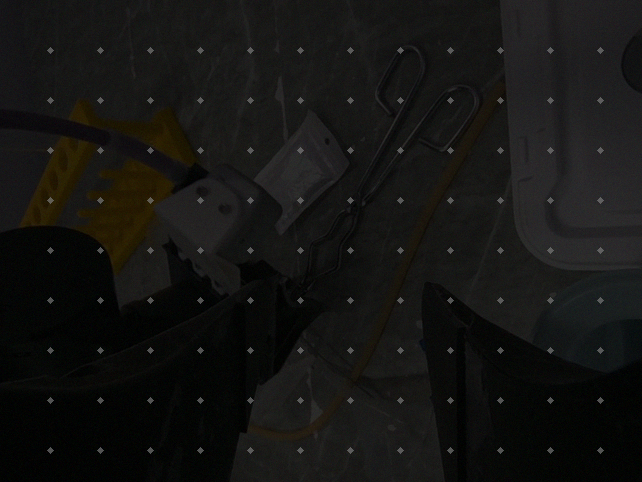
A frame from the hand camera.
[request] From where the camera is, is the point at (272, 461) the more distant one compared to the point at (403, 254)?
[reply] Yes
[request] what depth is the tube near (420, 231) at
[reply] It's roughly 0.309m from the lens.
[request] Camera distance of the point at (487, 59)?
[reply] Close to 0.267m.
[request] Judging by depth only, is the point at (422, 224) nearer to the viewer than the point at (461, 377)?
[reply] No
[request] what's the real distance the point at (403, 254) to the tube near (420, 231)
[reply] 0.024m
